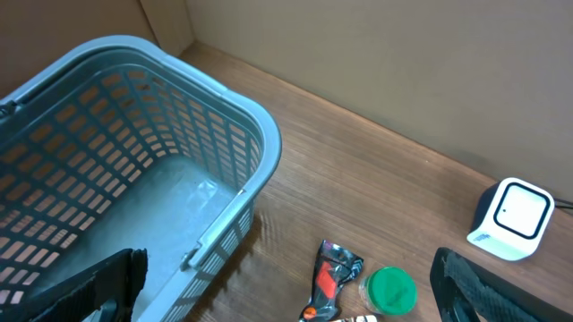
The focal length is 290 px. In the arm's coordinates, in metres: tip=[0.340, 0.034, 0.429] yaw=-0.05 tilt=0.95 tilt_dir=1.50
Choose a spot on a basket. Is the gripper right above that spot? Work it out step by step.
Basket: at (206, 134)
Going straight down, the gripper lands at: (278, 307)
Gap right in the picture ~ -0.116 m
Gap up in the picture ~ 0.233 m
Picture right, in the arm's axes = (cos(yaw), sin(yaw)) = (cos(-0.05), sin(-0.05)) = (0.999, -0.050)
Picture up, in the arm's axes = (-sin(yaw), cos(yaw)) = (0.050, 0.999)
Move = gap right * picture right + gap up * picture up = -0.116 * (0.999, -0.050) + 0.233 * (0.050, 0.999) = (-0.104, 0.239) m
New position = tip + move = (0.340, 0.034) + (-0.104, 0.239) = (0.236, 0.273) m
Distance to move = sqrt((-0.104)**2 + 0.239**2) = 0.261 m
Lined up (within 0.02 m)? 0.261 >= 0.02, so no
